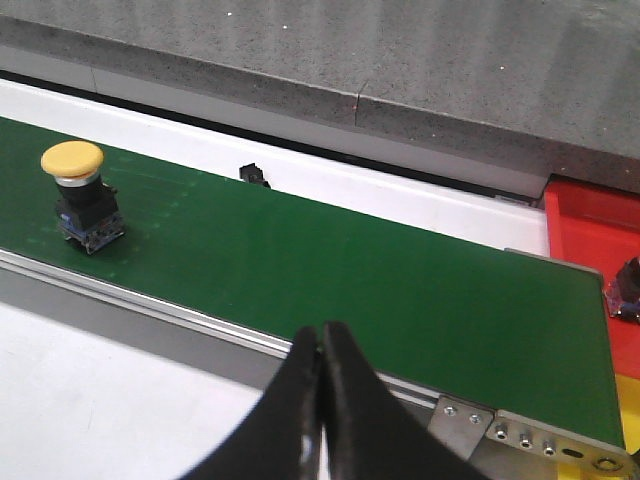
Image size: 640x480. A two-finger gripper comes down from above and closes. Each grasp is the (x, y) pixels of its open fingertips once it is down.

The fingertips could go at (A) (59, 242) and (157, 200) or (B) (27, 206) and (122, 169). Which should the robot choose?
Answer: B

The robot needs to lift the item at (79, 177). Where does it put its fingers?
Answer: [[17, 214], [140, 172]]

